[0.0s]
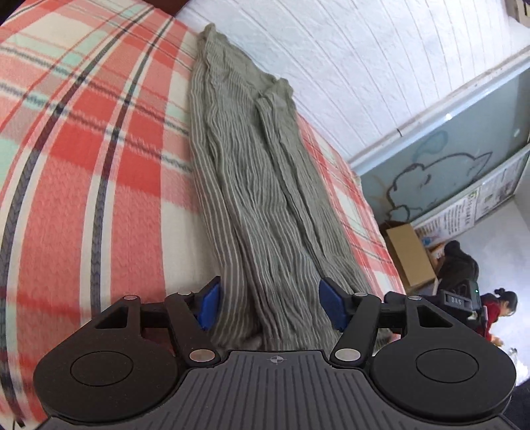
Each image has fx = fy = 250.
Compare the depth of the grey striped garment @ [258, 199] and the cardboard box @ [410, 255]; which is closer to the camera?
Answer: grey striped garment
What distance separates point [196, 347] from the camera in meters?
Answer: 0.064
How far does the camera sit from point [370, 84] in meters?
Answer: 0.641
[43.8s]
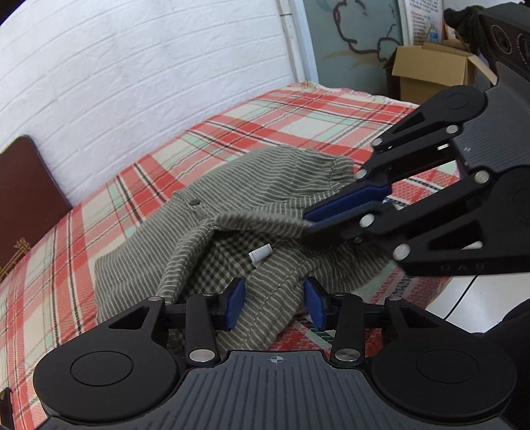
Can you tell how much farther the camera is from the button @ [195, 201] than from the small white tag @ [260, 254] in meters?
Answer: 0.075
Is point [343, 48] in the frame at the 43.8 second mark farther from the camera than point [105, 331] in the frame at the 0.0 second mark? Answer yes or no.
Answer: yes
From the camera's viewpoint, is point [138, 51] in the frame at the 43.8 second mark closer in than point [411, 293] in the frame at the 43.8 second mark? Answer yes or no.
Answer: no
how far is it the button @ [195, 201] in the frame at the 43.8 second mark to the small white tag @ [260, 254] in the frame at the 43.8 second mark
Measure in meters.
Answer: 0.110
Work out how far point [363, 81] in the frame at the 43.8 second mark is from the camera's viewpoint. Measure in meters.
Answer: 0.940
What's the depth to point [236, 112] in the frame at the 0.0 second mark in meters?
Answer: 0.272
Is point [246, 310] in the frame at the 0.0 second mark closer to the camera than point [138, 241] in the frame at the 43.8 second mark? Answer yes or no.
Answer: yes
